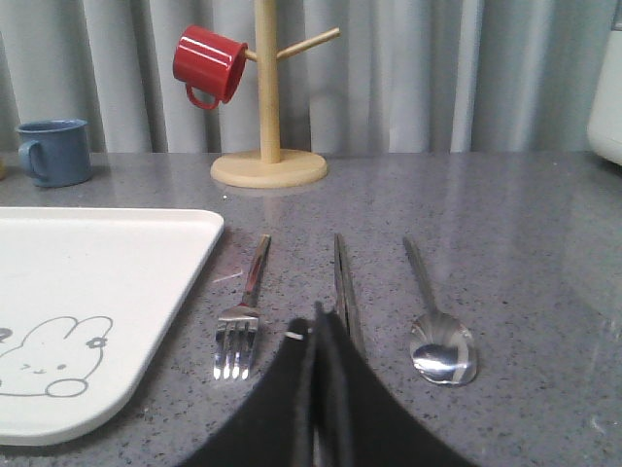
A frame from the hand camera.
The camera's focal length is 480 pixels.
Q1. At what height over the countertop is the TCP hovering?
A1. 9.8 cm

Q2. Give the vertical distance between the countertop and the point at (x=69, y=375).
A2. 0.0 cm

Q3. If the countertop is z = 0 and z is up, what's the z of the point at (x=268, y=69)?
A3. 12.4 cm

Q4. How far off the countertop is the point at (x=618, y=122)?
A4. 6.6 cm

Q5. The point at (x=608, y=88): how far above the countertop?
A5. 9.9 cm

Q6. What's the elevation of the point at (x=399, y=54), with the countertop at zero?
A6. 13.4 cm

